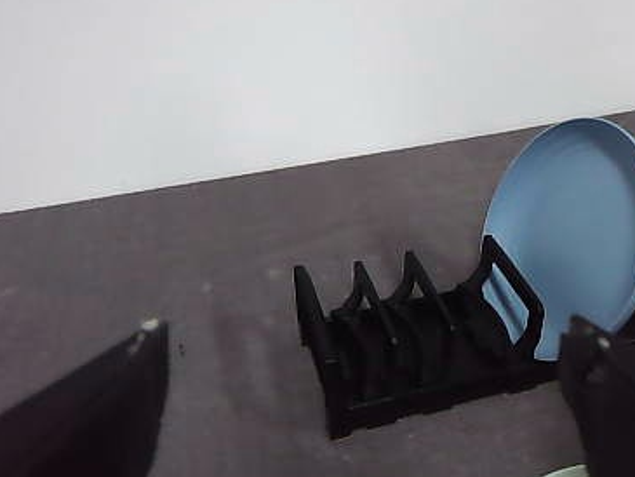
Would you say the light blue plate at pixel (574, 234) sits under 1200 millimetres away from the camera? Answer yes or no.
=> Yes
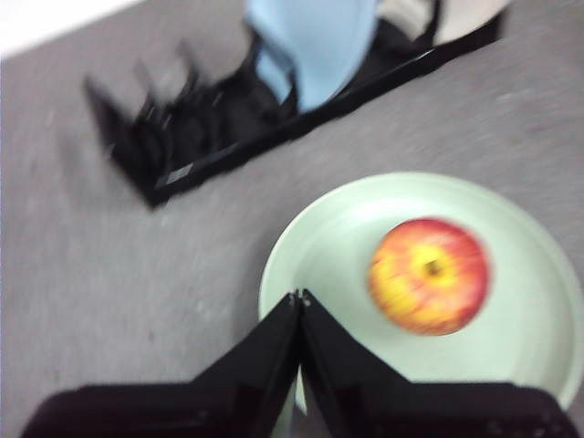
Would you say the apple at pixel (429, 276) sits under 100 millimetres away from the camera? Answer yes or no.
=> No
